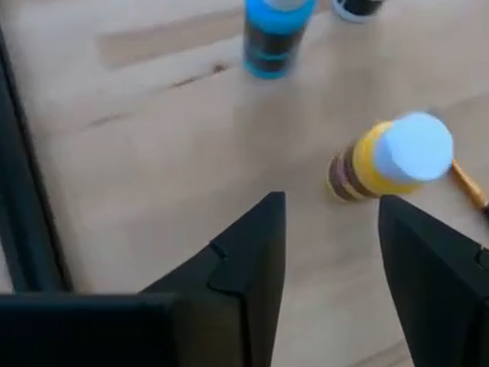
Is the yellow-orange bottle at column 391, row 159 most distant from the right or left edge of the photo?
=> left
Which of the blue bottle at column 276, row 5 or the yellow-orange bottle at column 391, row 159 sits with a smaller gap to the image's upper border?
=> the blue bottle
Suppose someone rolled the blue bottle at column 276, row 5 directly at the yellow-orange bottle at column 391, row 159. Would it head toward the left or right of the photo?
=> right
